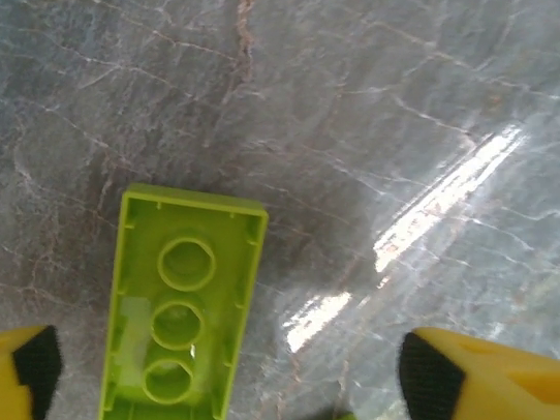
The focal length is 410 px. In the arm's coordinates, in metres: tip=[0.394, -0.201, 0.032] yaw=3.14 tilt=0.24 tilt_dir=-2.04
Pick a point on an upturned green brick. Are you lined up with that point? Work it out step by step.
Upturned green brick: at (180, 311)
Going straight down, the gripper lands at: (226, 329)
Error right in the picture ≈ -0.012 m
Error up in the picture ≈ 0.003 m
Picture right, in the arm's axes = (cos(yaw), sin(yaw)) = (cos(3.14), sin(3.14)) = (-1.000, 0.002)
Picture up, in the arm's axes = (-sin(yaw), cos(yaw)) = (-0.002, -1.000)
Move = error right × picture right + error up × picture up = -0.012 × (-1.000, 0.002) + 0.003 × (-0.002, -1.000) = (0.012, -0.003) m
Goal = tip + move = (0.394, -0.201) + (0.012, -0.003) = (0.406, -0.204) m
Length of the move = √(0.012² + (-0.003)²) = 0.012 m
Lined up (within 0.02 m)? 0.012 < 0.02, so yes
